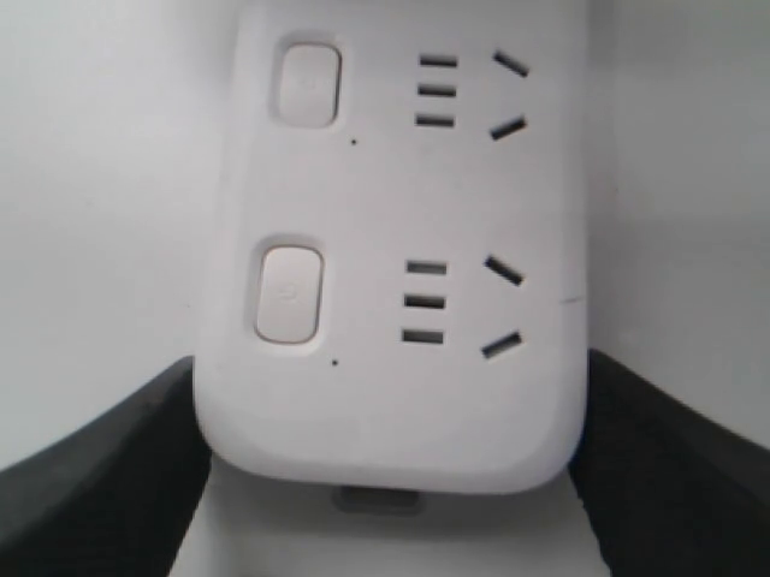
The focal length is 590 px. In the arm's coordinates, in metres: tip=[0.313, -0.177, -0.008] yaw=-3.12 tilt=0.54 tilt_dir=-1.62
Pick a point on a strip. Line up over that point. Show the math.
Strip: at (397, 410)
Going straight down, the gripper lands at: (390, 419)
Error right in the picture ~ -0.001 m
Error up in the picture ~ 0.004 m
Picture right, in the arm's axes = (cos(yaw), sin(yaw)) = (cos(-3.12), sin(-3.12)) = (-1.000, -0.022)
Picture up, in the arm's axes = (-sin(yaw), cos(yaw)) = (0.022, -1.000)
Move = error right * picture right + error up * picture up = -0.001 * (-1.000, -0.022) + 0.004 * (0.022, -1.000) = (0.001, -0.004) m
Goal = tip + move = (0.313, -0.177) + (0.001, -0.004) = (0.314, -0.181) m
Distance to move = sqrt(0.001**2 + (-0.004)**2) = 0.004 m
Lined up before the move (within 0.02 m)? 0.004 < 0.02, so yes
